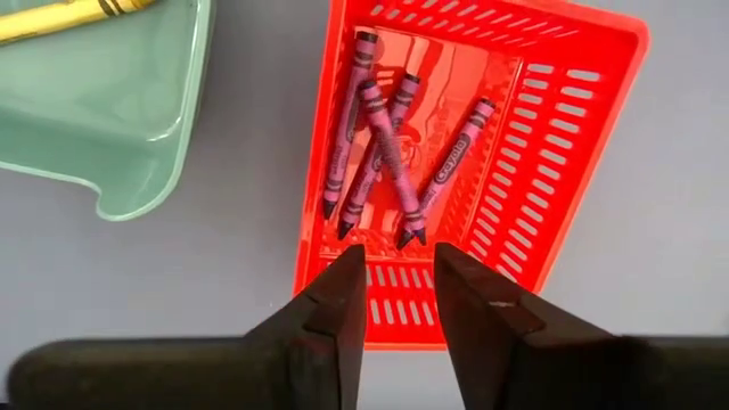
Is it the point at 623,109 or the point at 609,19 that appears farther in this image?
the point at 623,109

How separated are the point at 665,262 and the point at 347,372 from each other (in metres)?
0.289

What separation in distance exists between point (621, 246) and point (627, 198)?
36mm

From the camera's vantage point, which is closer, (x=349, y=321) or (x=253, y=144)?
(x=349, y=321)

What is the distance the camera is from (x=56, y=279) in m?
0.191

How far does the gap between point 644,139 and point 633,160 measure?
13 millimetres

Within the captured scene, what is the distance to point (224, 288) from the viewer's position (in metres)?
0.209

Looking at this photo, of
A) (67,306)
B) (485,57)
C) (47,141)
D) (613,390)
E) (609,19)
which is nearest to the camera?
(613,390)

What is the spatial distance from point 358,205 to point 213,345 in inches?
6.17

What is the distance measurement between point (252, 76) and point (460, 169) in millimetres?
114

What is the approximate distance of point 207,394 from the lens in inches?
1.44

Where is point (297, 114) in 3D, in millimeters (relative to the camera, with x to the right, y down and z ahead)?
(-30, -43, 176)

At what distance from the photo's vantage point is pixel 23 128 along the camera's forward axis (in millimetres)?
152

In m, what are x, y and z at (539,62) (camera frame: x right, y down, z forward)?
(0.082, -0.066, 0.170)

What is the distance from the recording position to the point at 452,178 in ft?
0.661

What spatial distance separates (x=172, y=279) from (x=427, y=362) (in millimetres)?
175

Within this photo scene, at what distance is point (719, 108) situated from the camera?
0.213m

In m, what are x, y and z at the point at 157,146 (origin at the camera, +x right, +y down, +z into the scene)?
(-0.091, -0.026, 0.165)

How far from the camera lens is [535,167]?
0.566 feet

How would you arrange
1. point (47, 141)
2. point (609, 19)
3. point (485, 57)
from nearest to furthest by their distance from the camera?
1. point (609, 19)
2. point (47, 141)
3. point (485, 57)

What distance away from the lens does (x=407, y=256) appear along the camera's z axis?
0.714 ft

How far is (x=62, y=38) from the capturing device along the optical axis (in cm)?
14.7
